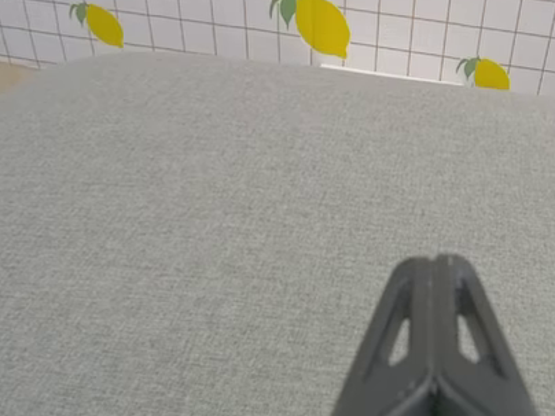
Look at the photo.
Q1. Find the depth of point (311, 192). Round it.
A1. Estimated at 0.35 m.

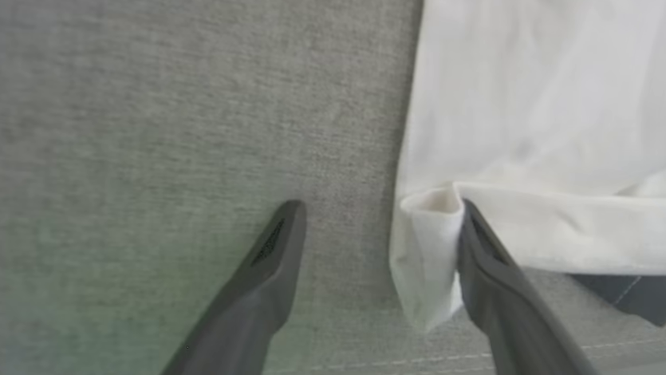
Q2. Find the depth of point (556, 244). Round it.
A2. Estimated at 0.12 m.

